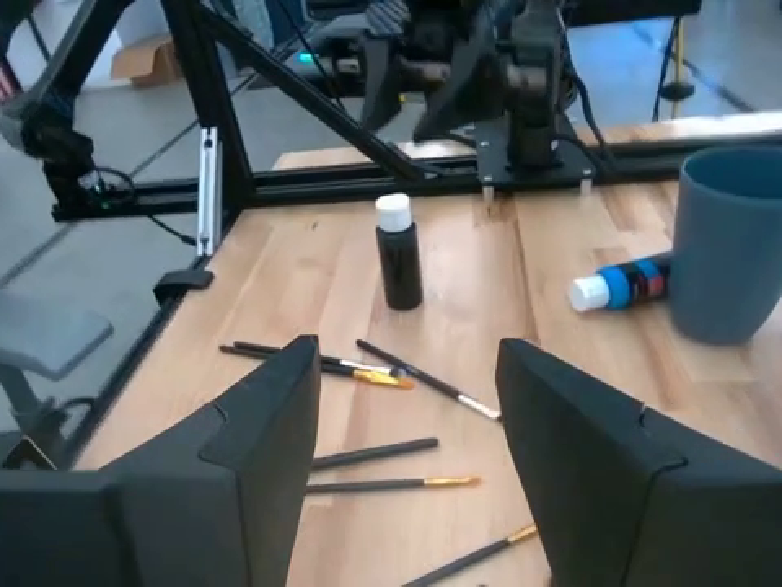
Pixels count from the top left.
To be placed on the cup, does the white cap at pixel (590, 292) have to go down or up in the frame? Return JSON. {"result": "up"}
To bring the white cap at pixel (590, 292) to the cup, is the motion to the right or to the left in the image? Return JSON. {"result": "right"}
Left or right: which way does the cup travel to reach the blue paint bottle in this shot? Return JSON. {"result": "left"}
Would moving the gripper ahead by 12 cm carry its fingertips past the cup? Return JSON. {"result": false}
For moving the cup to the blue paint bottle, state the direction in the image: up or down. Return JSON. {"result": "down"}
